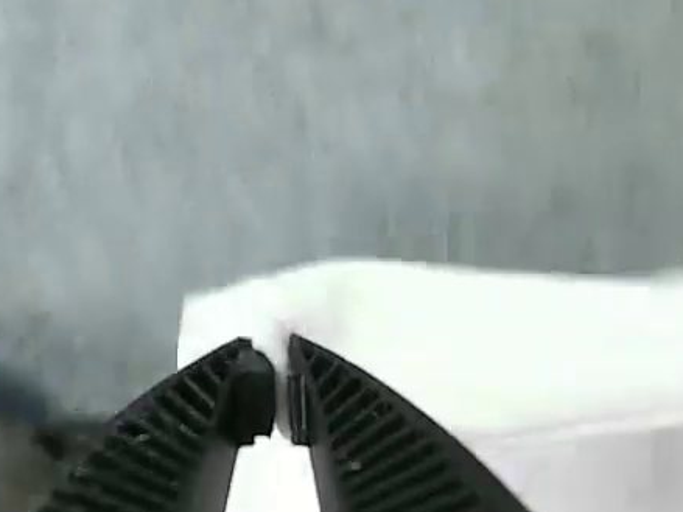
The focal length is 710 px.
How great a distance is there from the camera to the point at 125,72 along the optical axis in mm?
244

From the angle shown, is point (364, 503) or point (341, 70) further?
point (341, 70)

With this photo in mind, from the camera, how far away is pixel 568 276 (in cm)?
24.0

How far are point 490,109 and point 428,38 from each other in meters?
0.034

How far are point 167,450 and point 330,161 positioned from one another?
161 mm

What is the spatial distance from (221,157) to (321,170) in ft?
0.114

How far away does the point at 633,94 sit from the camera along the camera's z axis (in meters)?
0.249

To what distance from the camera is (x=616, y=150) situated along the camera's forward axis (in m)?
0.246

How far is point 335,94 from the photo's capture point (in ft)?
0.805

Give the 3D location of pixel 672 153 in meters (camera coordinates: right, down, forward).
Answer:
(0.113, -0.035, 0.247)

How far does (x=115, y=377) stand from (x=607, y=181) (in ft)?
0.582

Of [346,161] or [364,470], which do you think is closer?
[364,470]

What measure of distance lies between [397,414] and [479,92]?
0.171m

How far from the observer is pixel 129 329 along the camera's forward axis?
0.768 ft

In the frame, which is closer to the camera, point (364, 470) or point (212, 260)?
point (364, 470)

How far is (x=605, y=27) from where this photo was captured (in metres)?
0.252

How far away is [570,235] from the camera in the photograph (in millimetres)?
242

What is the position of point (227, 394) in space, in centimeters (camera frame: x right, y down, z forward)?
(-1.7, 2.0, 10.6)

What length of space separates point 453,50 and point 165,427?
0.190m

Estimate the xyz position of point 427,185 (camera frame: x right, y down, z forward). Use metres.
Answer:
(0.029, -0.024, 0.243)

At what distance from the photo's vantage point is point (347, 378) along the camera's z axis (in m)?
0.110
